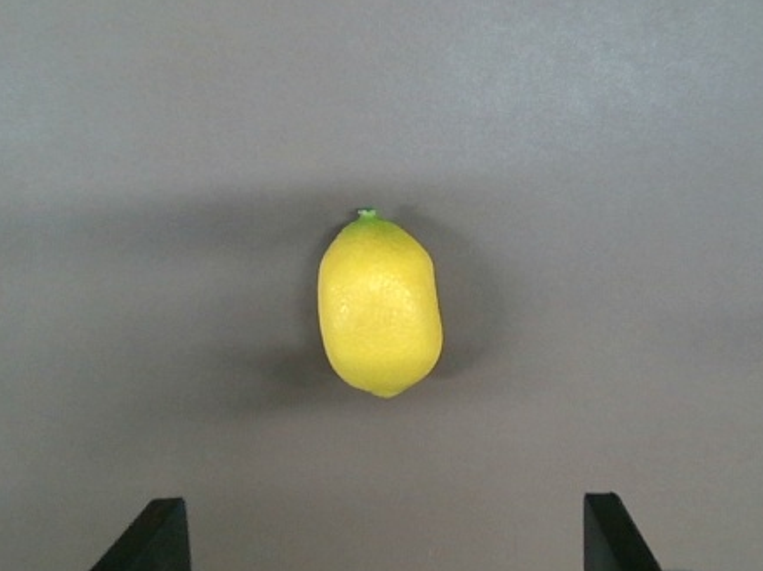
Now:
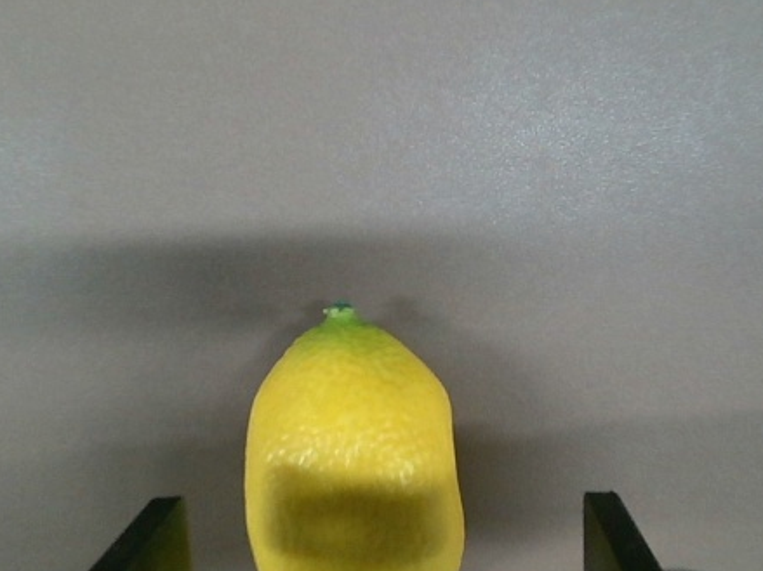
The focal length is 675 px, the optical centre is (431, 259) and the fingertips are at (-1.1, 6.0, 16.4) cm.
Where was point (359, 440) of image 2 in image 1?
[381, 278]
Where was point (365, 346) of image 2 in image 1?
[383, 230]
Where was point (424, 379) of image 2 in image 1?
[416, 248]
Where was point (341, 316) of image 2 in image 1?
[368, 215]
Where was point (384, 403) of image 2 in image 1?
[394, 259]
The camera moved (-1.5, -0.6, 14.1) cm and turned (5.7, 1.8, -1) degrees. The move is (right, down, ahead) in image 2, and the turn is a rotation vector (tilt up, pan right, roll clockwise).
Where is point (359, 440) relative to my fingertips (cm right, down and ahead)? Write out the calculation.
Same point in image 1: (381, 278)
Lens distortion: small
Corrected for the turn = (381, 278) rotated by (-5.7, -1.8, 1) degrees = (358, 345)
Shift in y = 345 - 440 = -95 px
Pixels from centre = 345 - 259 = 86 px
Depth = (focal length * move down - pixels from centre * move ahead) / shift = (675 * (-0.6) - 86 * 14.1) / (-95) = (-405 - 1212.6) / (-95) = -1617.6 / (-95) = 17.0 cm
Right of the camera = (x - centre x) * depth / focal length = (359 - 431) * 17.0 / 675 = -1.8 cm
Down from the camera = (y - centre y) * depth / focal length = (440 - 259) * 17.0 / 675 = 4.6 cm
From the fingertips = (right, down, depth) - fingertips = (-1.8, 4.6, 17.0) - (-1.1, 6.0, 16.4) = (-0.7, -1.4, 0.6) cm
Between the fingers? maybe
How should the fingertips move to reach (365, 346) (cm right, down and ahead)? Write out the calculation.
Same point in image 1: (383, 230)
Lens distortion: small
Corrected for the turn = (383, 230) rotated by (-5.7, -1.8, 1) degrees = (362, 296)
Shift in y = 296 - 346 = -50 px
Pixels from centre = 296 - 259 = 37 px
Depth = (focal length * move down - pixels from centre * move ahead) / shift = (675 * (-0.6) - 37 * 14.1) / (-50) = (-405 - 521.7) / (-50) = -926.7 / (-50) = 18.5 cm
Right of the camera = (x - centre x) * depth / focal length = (365 - 431) * 18.5 / 675 = -1.8 cm
Down from the camera = (y - centre y) * depth / focal length = (346 - 259) * 18.5 / 675 = 2.4 cm
From the fingertips = (right, down, depth) - fingertips = (-1.8, 2.4, 18.5) - (-1.1, 6.0, 16.4) = (-0.7, -3.6, 2.1) cm
Between the fingers? no
